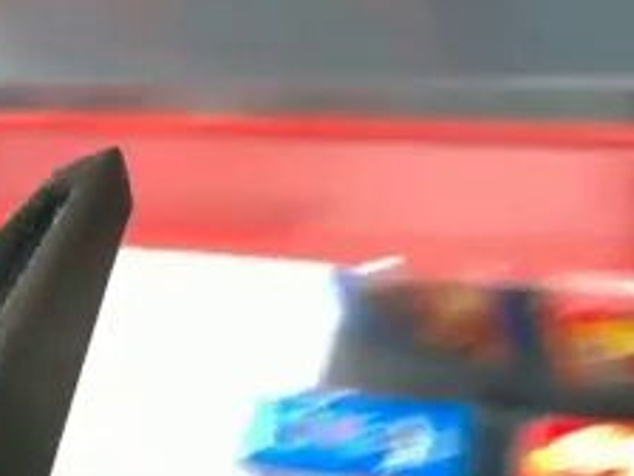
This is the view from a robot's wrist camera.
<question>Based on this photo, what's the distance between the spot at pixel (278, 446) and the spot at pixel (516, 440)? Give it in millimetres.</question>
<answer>139 millimeters</answer>
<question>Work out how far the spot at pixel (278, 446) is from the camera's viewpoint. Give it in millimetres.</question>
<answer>512 millimeters</answer>
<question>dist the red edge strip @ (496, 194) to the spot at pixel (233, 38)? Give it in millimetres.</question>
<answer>78 millimeters</answer>
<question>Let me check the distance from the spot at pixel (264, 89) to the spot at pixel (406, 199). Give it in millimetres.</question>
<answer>42 millimeters</answer>
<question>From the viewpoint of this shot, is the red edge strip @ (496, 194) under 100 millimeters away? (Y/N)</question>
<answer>N</answer>
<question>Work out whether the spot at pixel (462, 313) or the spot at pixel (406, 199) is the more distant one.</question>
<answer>The spot at pixel (462, 313)</answer>
